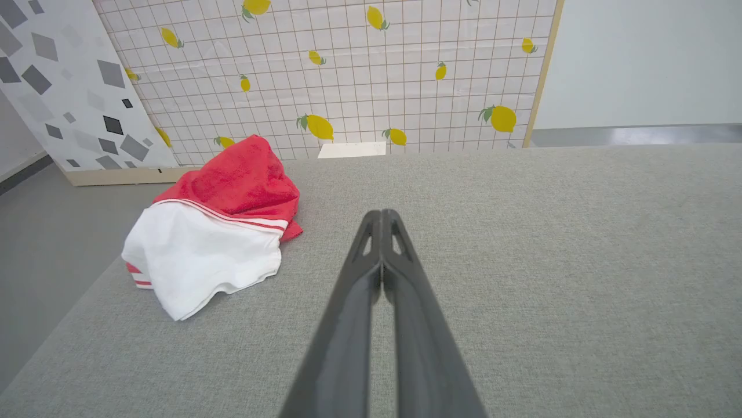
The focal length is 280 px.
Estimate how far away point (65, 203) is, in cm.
113.5
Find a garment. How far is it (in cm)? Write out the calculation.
Location: (202, 250)
Endpoints: (135, 282), (293, 184)
Size in the image = √((293 - 135)² + (282 - 184)²) = 186 px
Physical size ≈ 18.4 cm
Distance = focal length × physical size / size in the image = 280 × 18.4 / 186 = 27.7 cm
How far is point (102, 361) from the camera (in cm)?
21.8
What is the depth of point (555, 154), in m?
0.411
